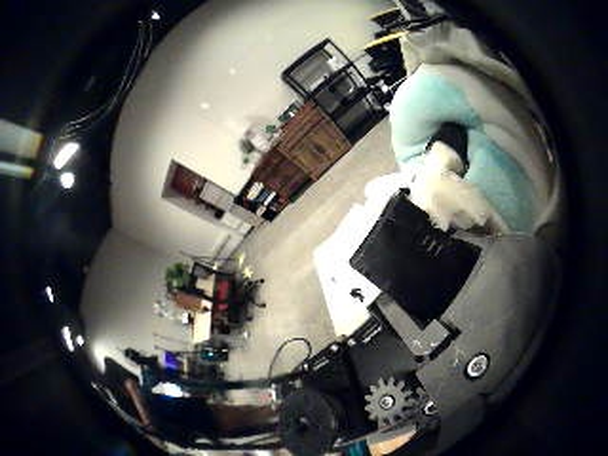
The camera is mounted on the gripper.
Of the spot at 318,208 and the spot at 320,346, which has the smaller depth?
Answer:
spot at 320,346
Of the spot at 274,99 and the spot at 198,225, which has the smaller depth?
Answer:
spot at 274,99
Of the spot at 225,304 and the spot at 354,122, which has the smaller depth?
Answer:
spot at 225,304
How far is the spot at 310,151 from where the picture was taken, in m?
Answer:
1.92
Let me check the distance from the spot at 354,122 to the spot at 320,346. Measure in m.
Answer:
3.10
